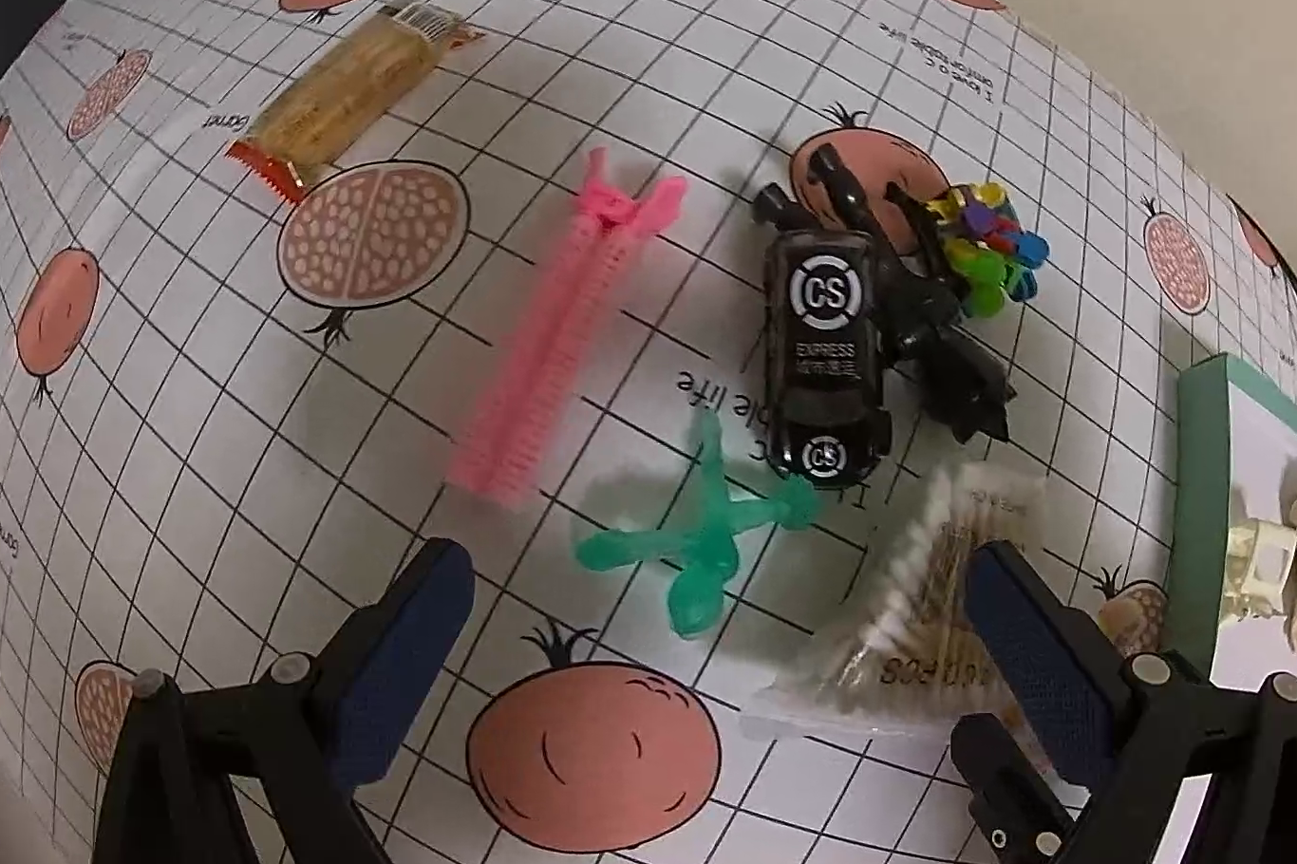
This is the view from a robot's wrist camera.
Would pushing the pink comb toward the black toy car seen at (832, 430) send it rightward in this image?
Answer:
Yes
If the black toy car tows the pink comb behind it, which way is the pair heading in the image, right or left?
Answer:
Right
